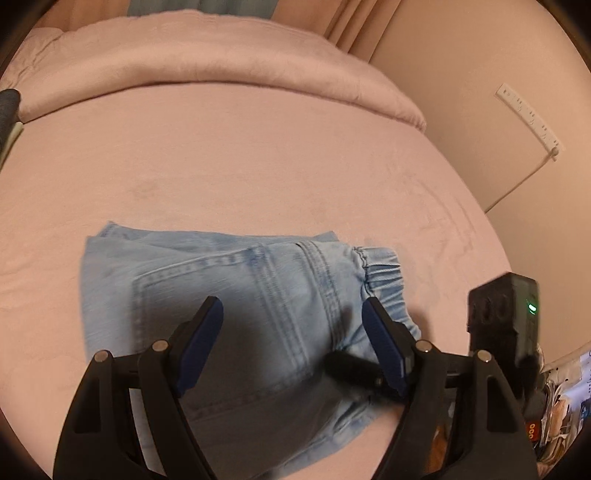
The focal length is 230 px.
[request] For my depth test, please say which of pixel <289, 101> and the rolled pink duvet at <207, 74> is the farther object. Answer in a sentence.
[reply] My answer is pixel <289, 101>.
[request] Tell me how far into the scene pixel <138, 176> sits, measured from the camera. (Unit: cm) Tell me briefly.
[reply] About 19.3 centimeters.
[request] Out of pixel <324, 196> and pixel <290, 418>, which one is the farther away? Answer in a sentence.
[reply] Pixel <324, 196> is more distant.
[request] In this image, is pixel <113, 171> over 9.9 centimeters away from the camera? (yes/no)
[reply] Yes
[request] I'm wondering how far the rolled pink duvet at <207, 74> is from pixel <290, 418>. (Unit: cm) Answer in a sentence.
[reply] That's roughly 48.8 centimeters.
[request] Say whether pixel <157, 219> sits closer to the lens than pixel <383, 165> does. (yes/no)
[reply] Yes
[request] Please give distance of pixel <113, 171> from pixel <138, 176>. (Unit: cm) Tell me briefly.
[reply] Close to 3.7 centimeters.
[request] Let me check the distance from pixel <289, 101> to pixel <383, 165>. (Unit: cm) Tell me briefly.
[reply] Straight line: 21.3 centimeters.
